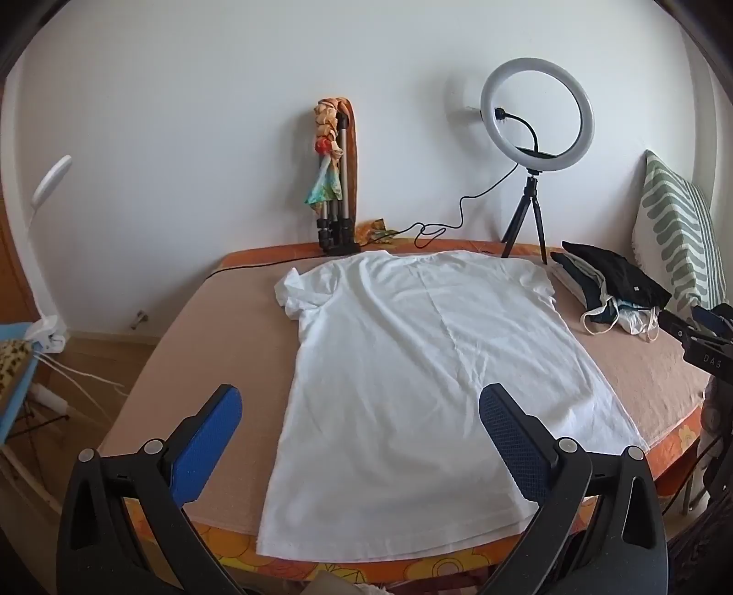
Is the distance from the camera to the spot at (479,498) smaller than the distance from the camera to the spot at (134,368)?

Yes

Could you estimate how far the spot at (342,412) is from the camera? No need to be exact.

27 cm

Tell me the distance from the viewpoint to the spot at (250,251). No need to be exact.

62 cm

Using depth, how far is the spot at (250,251) from the spot at (342,412)? No need to be exact.

49 cm

